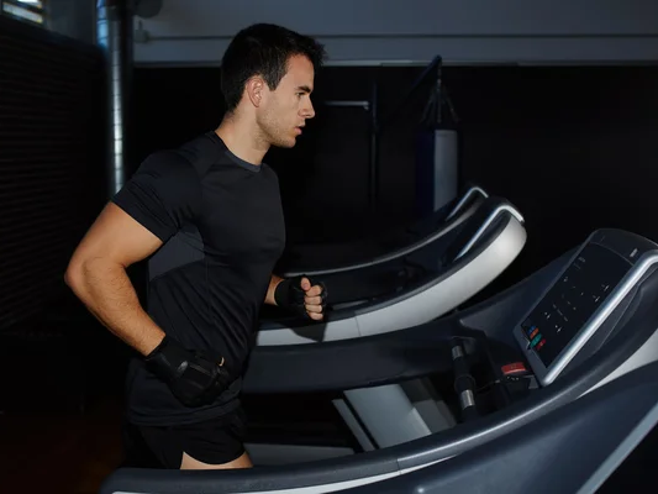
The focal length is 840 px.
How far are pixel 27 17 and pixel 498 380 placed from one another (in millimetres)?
3545

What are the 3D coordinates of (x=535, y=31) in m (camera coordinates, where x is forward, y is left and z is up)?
(4.98, -1.21, 1.27)

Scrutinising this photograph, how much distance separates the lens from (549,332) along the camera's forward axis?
1.46 meters

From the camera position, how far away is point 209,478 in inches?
43.5

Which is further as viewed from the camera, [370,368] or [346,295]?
[346,295]

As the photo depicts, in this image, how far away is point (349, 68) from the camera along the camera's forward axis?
5057 millimetres

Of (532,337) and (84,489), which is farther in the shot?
(84,489)

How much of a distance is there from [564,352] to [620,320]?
119mm

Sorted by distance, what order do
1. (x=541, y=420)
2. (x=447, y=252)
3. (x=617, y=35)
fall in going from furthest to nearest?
(x=617, y=35) → (x=447, y=252) → (x=541, y=420)

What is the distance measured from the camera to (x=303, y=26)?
16.4 feet

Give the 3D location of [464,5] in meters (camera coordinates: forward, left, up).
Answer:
(4.98, -0.80, 1.42)

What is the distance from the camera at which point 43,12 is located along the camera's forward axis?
14.7ft

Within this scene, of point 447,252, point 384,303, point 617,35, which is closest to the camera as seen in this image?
point 384,303

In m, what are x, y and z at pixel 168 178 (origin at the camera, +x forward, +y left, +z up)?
(1.44, 0.27, 0.12)

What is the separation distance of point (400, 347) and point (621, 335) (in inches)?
27.4

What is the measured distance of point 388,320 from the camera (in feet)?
7.61

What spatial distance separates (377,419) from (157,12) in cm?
373

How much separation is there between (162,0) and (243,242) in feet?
12.6

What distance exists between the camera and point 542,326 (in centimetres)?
152

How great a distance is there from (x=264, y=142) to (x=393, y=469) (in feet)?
2.33

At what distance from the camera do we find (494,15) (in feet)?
16.3

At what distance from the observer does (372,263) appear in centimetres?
347
